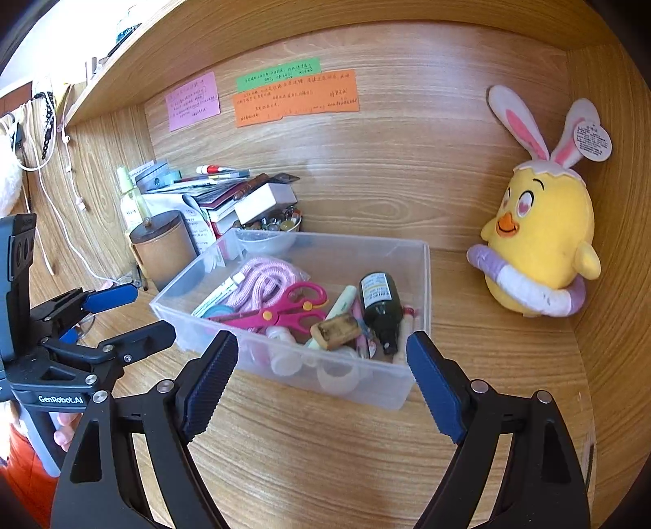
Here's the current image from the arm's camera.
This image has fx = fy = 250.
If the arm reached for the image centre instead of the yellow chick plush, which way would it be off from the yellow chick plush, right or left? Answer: left
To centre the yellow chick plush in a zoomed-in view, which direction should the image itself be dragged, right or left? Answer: left
